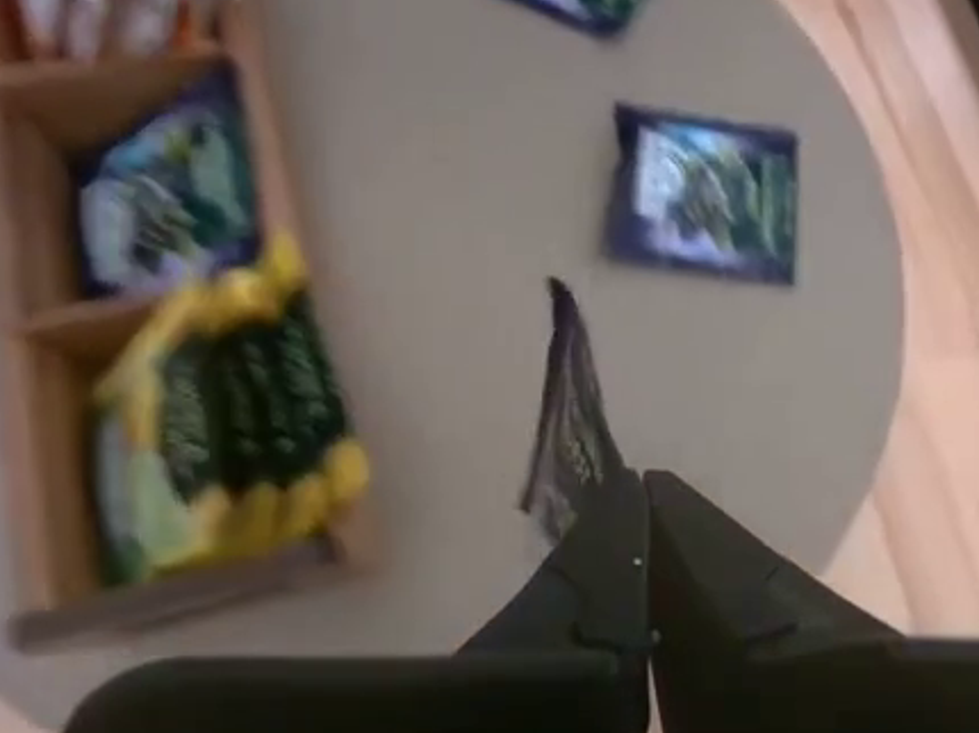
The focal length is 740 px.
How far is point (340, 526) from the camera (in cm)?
17.7
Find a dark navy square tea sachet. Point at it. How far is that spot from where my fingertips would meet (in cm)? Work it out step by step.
Where the fingertips would meet: at (644, 504), depth ≈ 10.9 cm
Dark navy square tea sachet: at (702, 203), depth ≈ 27.9 cm
Ahead = object depth - fingertip depth = 27.9 - 10.9 = 17.0 cm
Right of the fingertips ≈ 3.9 cm
Down from the fingertips ≈ -8.5 cm
Distance = √(ahead² + right² + down²) = √(17.0² + 3.9² + (-8.5)²) = 19.4 cm
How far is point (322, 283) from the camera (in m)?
0.256
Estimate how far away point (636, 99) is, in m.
0.298
